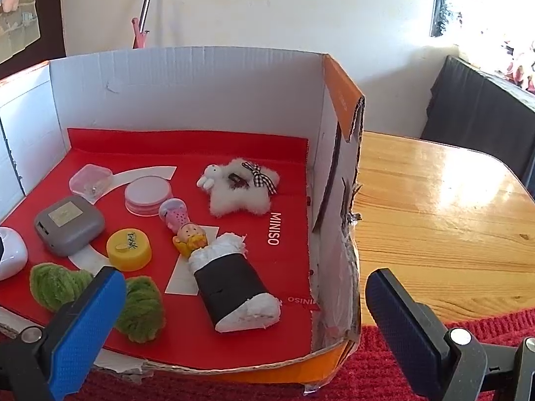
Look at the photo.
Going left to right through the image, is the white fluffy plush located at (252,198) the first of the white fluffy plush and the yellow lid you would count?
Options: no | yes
no

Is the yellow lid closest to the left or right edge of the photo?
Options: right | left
left

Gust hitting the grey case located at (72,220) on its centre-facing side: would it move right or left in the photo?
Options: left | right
left

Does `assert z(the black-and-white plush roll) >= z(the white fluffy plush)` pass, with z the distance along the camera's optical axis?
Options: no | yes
no

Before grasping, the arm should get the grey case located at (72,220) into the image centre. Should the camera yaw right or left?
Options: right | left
left

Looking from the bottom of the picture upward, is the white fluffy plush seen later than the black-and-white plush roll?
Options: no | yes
yes

